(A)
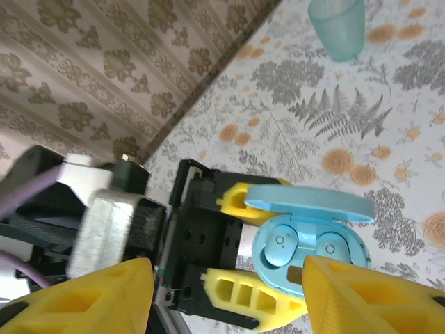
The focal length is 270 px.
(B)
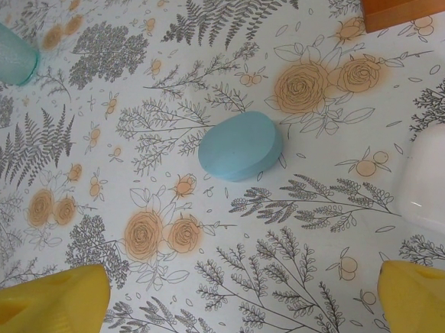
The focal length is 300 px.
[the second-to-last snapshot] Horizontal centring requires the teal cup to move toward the left.
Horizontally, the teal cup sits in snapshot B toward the left.
